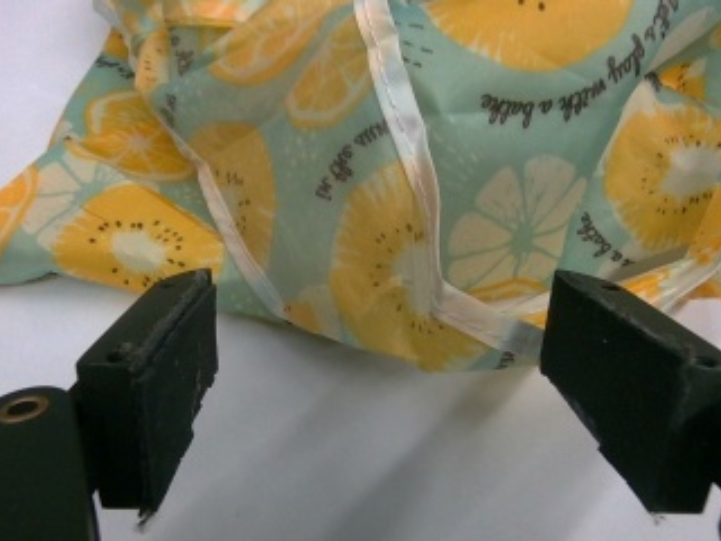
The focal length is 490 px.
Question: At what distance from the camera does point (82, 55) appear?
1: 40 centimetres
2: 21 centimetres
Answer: 2

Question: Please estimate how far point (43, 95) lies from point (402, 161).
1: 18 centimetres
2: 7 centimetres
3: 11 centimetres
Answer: 1

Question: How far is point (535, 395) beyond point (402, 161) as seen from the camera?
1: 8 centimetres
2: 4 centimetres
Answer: 2

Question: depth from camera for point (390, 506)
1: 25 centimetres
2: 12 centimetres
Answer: 2

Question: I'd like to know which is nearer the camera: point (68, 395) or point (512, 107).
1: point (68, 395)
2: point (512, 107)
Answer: 1

